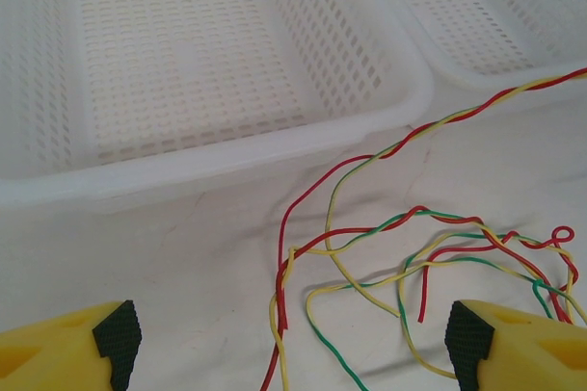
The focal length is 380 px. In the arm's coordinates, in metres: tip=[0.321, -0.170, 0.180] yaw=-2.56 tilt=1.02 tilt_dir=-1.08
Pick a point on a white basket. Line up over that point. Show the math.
White basket: pixel (229, 65)
Going straight down, the gripper lands at: (254, 376)
Offset right in the image ≈ -0.033 m
Offset up in the image ≈ 0.252 m
Image right, in the arm's axes = (cos(yaw), sin(yaw)) = (cos(-2.56), sin(-2.56)) = (-0.836, -0.549)
Image up, in the arm's axes = (-sin(yaw), cos(yaw)) = (0.549, -0.836)
Move = offset right · image right + offset up · image up = -0.033 · (-0.836, -0.549) + 0.252 · (0.549, -0.836) = (0.166, -0.193) m
Goal = tip + move = (0.321, -0.170) + (0.166, -0.193) = (0.487, -0.363) m
Length of the move = √(0.166² + (-0.193)²) = 0.255 m
Already lined up (within 0.02 m)? 0.255 ≥ 0.02, so no
